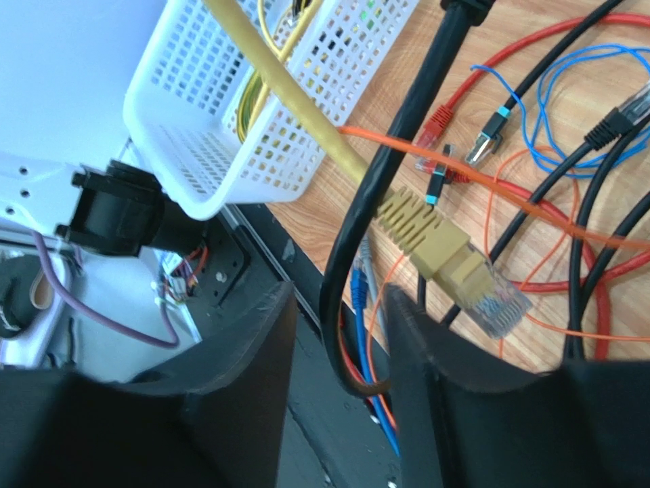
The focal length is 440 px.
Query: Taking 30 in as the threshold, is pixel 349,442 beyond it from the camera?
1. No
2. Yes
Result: 1. No
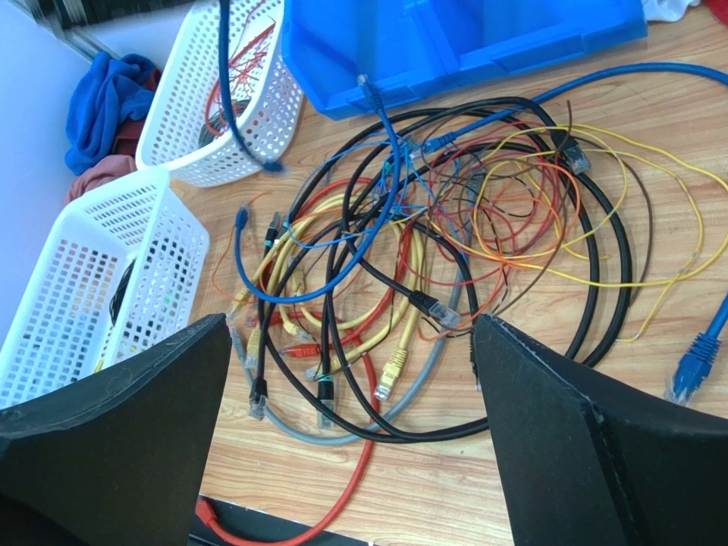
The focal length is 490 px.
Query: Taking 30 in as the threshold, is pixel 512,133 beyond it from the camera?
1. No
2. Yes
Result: 1. No
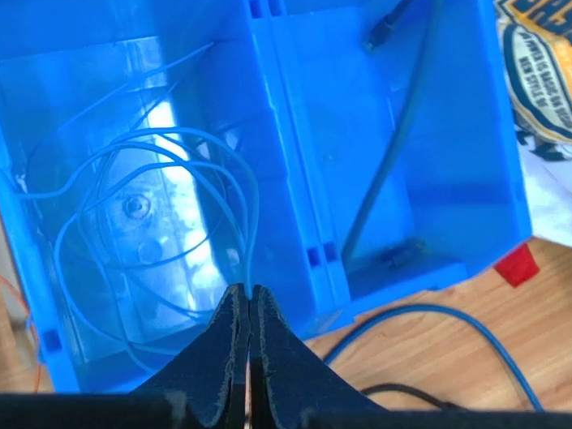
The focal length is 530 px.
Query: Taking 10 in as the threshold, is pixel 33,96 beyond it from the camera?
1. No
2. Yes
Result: 2. Yes
